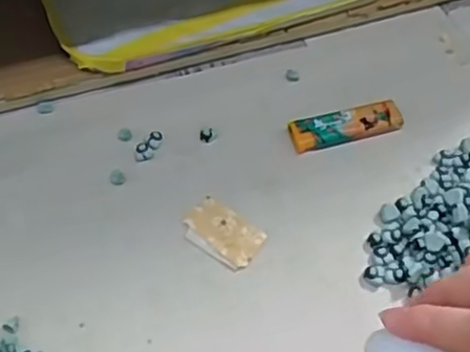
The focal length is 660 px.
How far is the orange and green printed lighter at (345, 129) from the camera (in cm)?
45.9
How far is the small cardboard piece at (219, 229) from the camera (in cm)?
42.0
